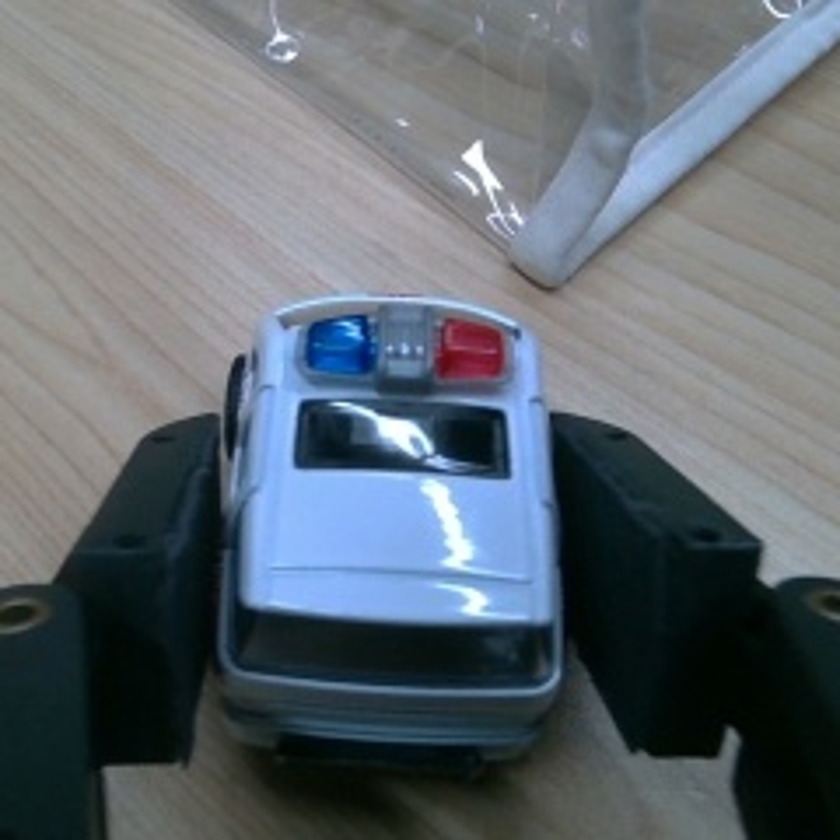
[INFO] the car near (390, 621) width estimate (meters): 0.03
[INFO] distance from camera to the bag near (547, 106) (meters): 0.16
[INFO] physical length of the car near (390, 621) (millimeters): 51
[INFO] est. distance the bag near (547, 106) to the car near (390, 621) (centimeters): 13
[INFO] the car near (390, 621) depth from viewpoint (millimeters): 70
